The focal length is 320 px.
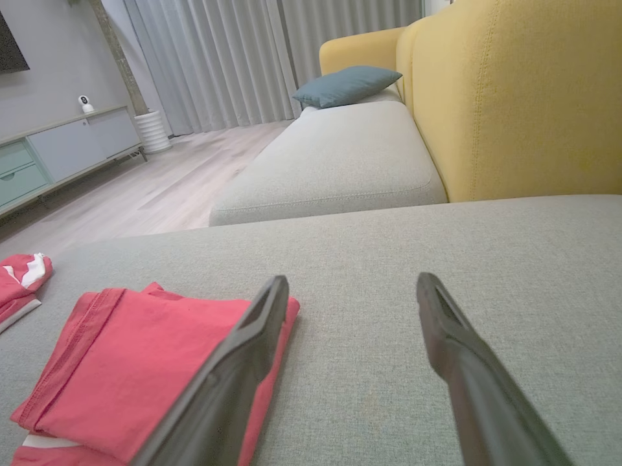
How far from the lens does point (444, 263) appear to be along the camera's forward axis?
0.339 m

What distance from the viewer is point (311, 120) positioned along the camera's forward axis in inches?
54.71

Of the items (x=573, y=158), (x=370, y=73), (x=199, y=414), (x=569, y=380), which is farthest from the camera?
(x=370, y=73)

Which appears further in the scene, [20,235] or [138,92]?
[138,92]

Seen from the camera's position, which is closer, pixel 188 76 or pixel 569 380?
pixel 569 380

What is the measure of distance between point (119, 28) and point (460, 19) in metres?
4.073

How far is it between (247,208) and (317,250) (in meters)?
0.376

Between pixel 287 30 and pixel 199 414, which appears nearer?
pixel 199 414

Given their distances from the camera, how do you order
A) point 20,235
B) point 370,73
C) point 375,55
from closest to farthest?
1. point 370,73
2. point 20,235
3. point 375,55

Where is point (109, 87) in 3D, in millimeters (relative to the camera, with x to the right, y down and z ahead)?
(-1898, -1375, 3306)

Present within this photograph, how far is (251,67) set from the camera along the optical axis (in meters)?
3.693

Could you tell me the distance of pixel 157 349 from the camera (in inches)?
10.97

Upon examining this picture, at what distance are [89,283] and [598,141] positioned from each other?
0.835 m

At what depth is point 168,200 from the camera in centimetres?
201.3

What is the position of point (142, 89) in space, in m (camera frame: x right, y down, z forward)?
(-1.795, -1.537, 3.730)

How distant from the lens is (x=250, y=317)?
0.090 m

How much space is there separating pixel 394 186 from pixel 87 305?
1.833ft

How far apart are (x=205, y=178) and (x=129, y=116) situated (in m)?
1.329

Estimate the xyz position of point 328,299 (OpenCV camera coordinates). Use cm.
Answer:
(1.8, 7.0, 32.7)

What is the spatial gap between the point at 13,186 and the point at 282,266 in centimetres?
245.2

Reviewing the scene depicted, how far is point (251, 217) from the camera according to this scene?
0.748 m

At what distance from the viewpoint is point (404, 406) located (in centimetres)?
21.8

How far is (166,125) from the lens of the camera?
4.194m
